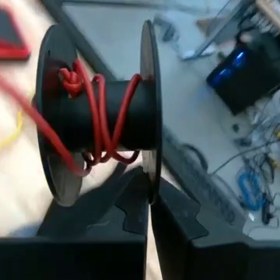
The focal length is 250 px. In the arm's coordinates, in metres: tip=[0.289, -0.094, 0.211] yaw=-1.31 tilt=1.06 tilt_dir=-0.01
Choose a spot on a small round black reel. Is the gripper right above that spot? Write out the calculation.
Small round black reel: pixel (79, 124)
Spot straight below the gripper: (44, 268)
Error right in the image ≈ -0.036 m, after correcting for the viewing angle (in raw pixels, the point is right of the landing spot)
Error up in the image ≈ 0.017 m
Image right, in the arm's axes = (cos(yaw), sin(yaw)) = (cos(-1.31), sin(-1.31)) = (0.258, -0.966)
Image up, in the arm's axes = (-sin(yaw), cos(yaw)) = (0.966, 0.258)
Move = error right * image right + error up * image up = -0.036 * (0.258, -0.966) + 0.017 * (0.966, 0.258) = (0.007, 0.039) m
Goal = tip + move = (0.289, -0.094) + (0.007, 0.039) = (0.296, -0.055) m
Distance to move = sqrt(0.007^2 + 0.039^2) = 0.040 m
Lined up (within 0.02 m)? 0.040 >= 0.02, so no
